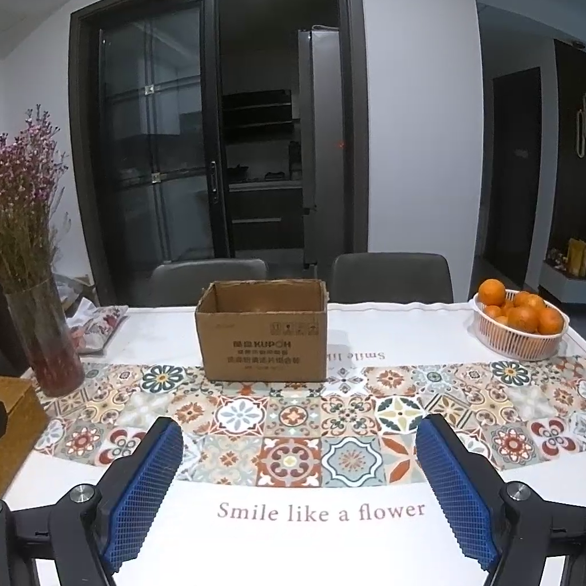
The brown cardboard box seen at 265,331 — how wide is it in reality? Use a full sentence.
The width of the brown cardboard box seen at 265,331 is 22.9 centimetres.
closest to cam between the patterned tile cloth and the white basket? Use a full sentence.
Out of the patterned tile cloth and the white basket, closest to the camera is the patterned tile cloth.
